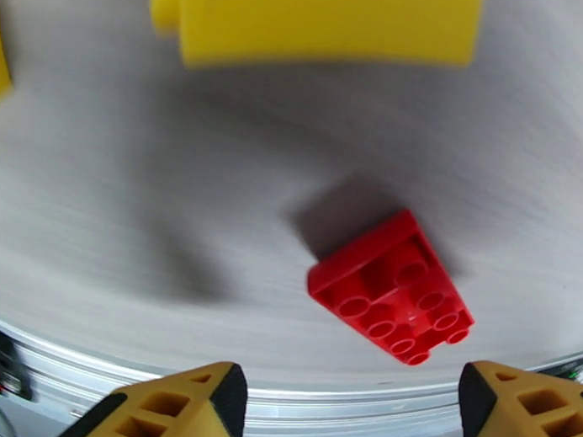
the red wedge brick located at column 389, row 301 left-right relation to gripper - right
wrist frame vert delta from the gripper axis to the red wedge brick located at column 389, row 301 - 0.7 inches up
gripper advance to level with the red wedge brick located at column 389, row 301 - 0.7 inches
